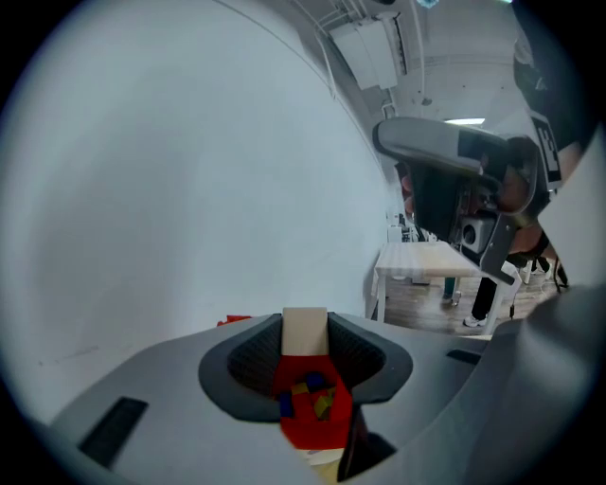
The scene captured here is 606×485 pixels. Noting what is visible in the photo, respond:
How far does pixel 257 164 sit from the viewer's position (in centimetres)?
31.8

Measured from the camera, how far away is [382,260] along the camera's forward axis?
3.473ft

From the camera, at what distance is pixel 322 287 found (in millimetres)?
541

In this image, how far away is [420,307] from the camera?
1364 mm

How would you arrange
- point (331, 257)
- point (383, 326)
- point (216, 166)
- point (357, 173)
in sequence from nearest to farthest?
point (383, 326) → point (216, 166) → point (331, 257) → point (357, 173)

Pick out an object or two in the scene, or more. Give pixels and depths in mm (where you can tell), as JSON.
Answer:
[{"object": "pale block", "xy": [305, 331], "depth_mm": 100}, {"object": "red container", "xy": [312, 418]}]

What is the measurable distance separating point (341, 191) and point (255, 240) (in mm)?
599

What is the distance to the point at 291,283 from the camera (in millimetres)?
407

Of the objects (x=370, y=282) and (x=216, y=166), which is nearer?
(x=216, y=166)

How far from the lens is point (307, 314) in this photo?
4.09 inches

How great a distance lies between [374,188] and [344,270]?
1.52m

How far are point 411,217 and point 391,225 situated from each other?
10.543 feet

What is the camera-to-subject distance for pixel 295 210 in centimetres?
43.6

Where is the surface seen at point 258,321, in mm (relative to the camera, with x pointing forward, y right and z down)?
(92, -29, 55)

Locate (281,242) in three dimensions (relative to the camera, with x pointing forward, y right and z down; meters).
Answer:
(0.384, -0.051, -0.003)

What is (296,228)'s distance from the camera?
43.6cm

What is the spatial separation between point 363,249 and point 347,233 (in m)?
0.35
